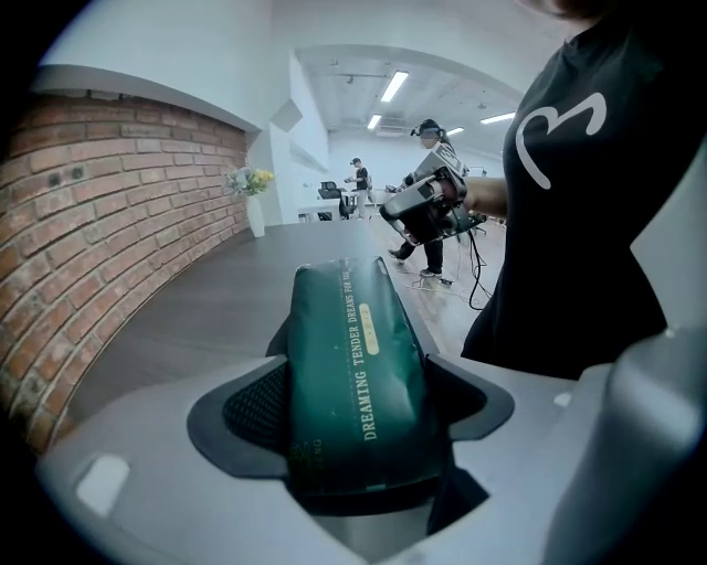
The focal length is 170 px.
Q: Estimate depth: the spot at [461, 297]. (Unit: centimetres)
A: Its depth is about 161 centimetres.
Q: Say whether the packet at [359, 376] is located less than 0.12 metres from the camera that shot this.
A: Yes
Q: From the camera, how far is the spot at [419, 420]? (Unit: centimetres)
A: 6 centimetres.
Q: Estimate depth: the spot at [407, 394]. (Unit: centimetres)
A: 7 centimetres, roughly.
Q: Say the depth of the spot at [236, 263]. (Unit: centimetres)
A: 51 centimetres, roughly.
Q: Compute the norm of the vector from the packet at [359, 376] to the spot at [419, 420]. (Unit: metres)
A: roughly 0.04 metres
